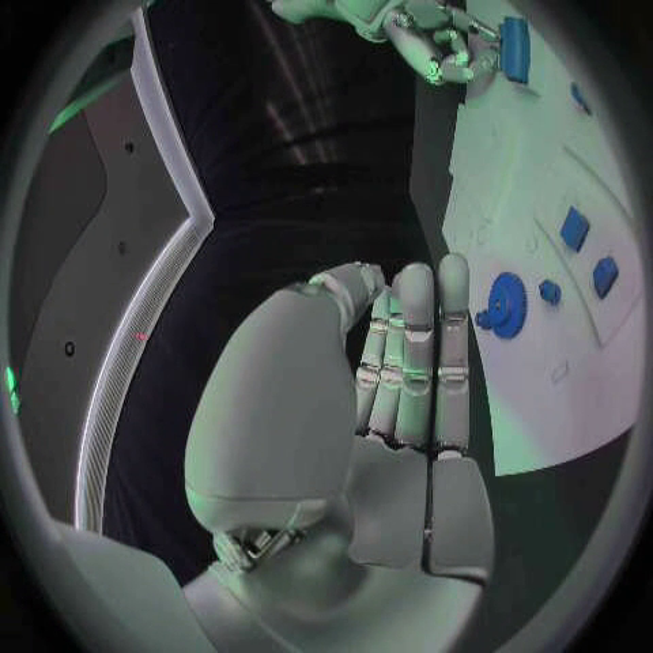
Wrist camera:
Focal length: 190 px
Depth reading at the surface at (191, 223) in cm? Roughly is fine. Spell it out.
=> one hundred eighteen centimetres
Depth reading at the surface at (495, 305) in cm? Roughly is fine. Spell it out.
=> fifteen centimetres
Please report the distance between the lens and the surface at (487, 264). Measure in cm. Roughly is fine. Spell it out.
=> eighteen centimetres
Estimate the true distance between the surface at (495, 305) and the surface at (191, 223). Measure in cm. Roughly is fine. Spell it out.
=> one hundred seventy-eight centimetres
